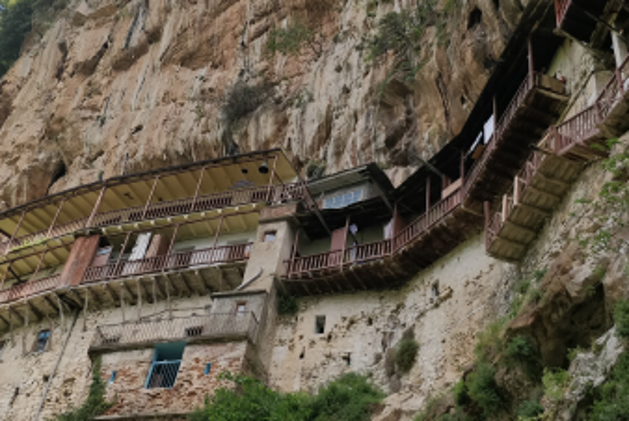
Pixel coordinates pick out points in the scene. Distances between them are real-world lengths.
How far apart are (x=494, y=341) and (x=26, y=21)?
45668mm

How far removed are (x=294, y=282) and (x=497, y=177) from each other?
7819 millimetres

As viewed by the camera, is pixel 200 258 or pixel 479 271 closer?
pixel 479 271

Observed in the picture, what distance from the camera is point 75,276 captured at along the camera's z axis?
98.7ft

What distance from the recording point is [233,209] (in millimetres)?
29962

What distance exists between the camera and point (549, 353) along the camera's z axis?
14.6 meters

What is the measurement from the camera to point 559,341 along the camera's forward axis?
47.9ft

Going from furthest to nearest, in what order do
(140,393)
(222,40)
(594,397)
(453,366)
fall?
(222,40)
(140,393)
(453,366)
(594,397)

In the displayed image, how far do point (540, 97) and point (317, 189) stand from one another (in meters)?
10.3

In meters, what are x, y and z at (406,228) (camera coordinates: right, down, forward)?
(2.69, 0.49, 25.38)

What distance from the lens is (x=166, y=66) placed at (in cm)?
4044

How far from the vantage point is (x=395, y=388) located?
22.6 meters

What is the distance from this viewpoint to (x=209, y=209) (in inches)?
1196

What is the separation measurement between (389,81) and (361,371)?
36.2ft

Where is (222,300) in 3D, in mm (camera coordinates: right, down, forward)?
(-2773, 2680, 26376)

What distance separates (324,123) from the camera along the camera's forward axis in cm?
3261

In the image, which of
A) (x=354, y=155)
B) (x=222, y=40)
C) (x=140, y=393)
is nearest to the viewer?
(x=140, y=393)

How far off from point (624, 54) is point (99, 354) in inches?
688

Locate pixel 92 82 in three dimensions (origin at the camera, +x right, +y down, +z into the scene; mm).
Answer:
(-11226, -6444, 43143)

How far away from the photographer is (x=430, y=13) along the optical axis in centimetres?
3068

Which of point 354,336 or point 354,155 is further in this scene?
point 354,155

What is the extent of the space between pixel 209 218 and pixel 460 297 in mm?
11086

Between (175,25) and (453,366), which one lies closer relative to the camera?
(453,366)
